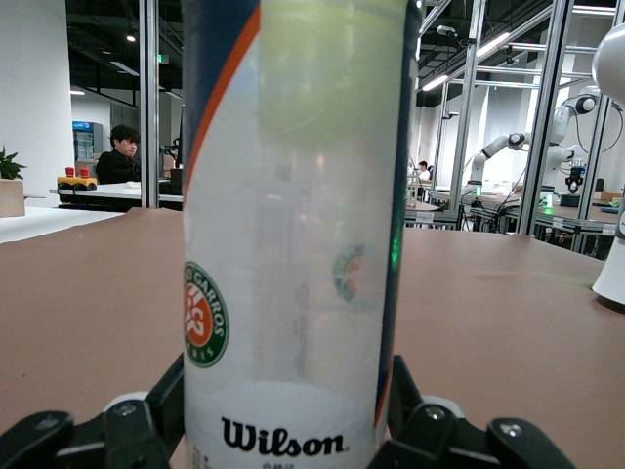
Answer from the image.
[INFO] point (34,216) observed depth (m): 1.006
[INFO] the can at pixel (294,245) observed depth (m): 0.092
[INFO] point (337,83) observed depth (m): 0.087
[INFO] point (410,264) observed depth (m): 0.700
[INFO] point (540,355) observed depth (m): 0.367
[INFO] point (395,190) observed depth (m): 0.100
